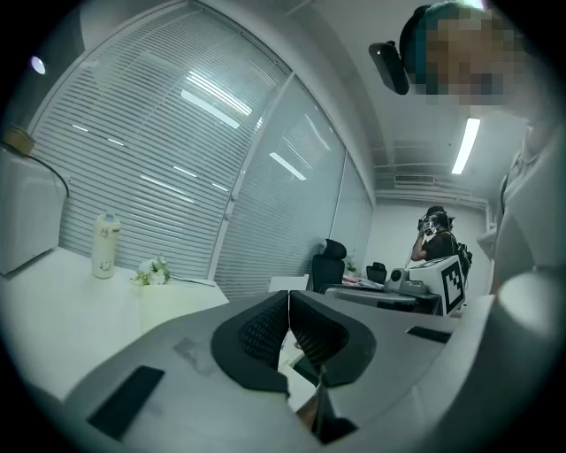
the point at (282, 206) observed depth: 0.884 m
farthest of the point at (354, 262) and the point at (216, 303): the point at (354, 262)
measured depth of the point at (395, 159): 2.269 m
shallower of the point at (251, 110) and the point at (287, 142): the point at (251, 110)
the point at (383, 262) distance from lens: 2.682 m
